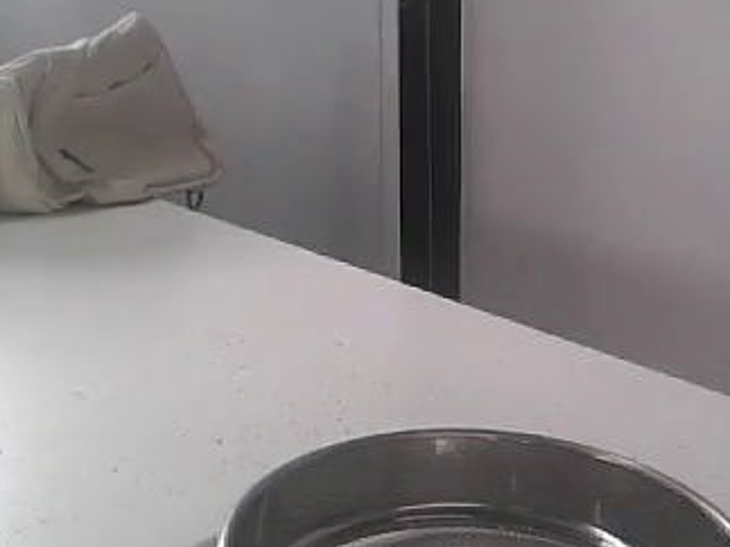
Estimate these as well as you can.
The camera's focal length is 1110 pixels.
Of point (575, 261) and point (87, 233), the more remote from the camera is point (575, 261).
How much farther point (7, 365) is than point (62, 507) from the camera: 20.4 cm.
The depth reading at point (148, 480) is 63.2 cm.
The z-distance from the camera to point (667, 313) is 132.2 cm.
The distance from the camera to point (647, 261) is 132.4 cm.
